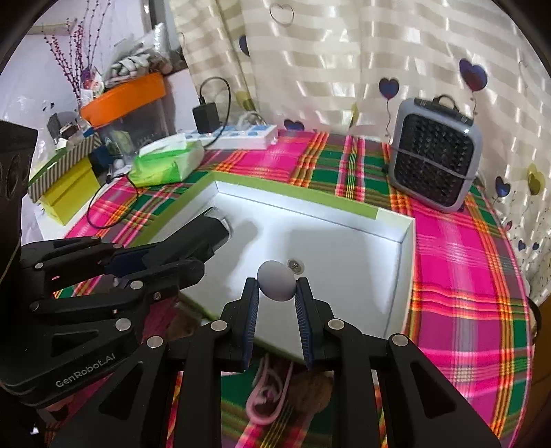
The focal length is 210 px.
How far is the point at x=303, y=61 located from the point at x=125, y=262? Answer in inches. About 16.4in
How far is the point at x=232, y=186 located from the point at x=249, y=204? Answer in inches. About 1.3in
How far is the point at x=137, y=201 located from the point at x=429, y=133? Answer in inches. About 17.1in
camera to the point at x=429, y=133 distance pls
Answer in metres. About 0.174m
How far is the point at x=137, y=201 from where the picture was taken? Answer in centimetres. About 30.4cm
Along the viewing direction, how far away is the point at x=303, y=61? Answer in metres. About 0.303m
